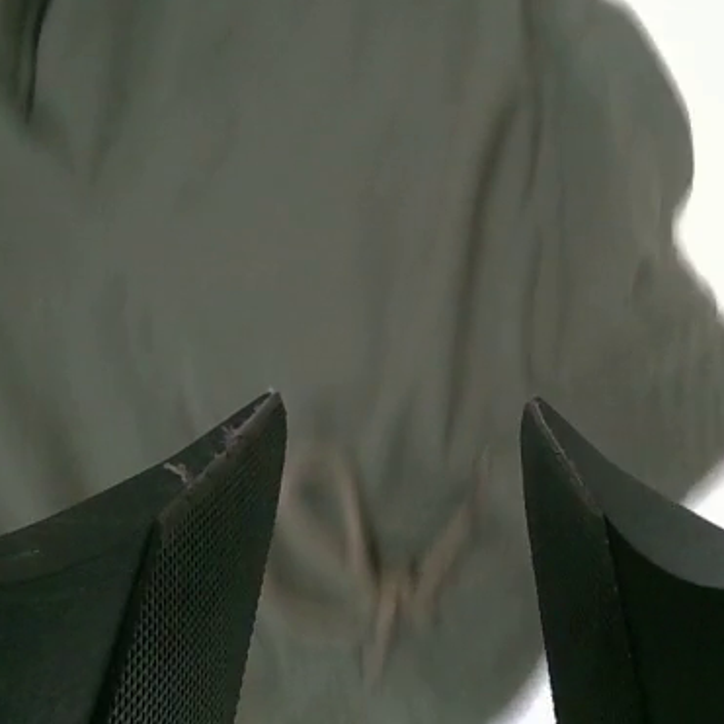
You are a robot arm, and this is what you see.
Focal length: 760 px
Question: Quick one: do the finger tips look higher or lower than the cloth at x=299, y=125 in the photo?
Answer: Lower.

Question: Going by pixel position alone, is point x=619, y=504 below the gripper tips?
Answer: Yes.

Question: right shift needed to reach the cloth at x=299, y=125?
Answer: No.

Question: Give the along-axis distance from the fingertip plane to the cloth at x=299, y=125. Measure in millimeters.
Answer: Approximately 179 millimeters.

